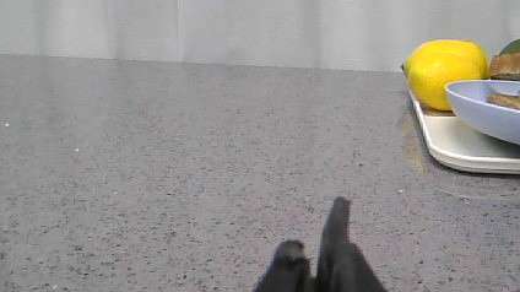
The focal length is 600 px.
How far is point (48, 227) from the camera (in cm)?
35.1
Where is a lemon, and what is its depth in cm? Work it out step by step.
Pixel: (431, 70)
Opposite edges: (416, 97), (457, 55)
Apparent span = sqrt((457 - 416)^2 + (97 - 55)^2) = 59 px
True span: about 5.8 cm
Depth = focal length * true span / apparent span = 600 * 5.8 / 59 = 59.0 cm
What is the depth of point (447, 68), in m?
0.574
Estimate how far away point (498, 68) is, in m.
0.541
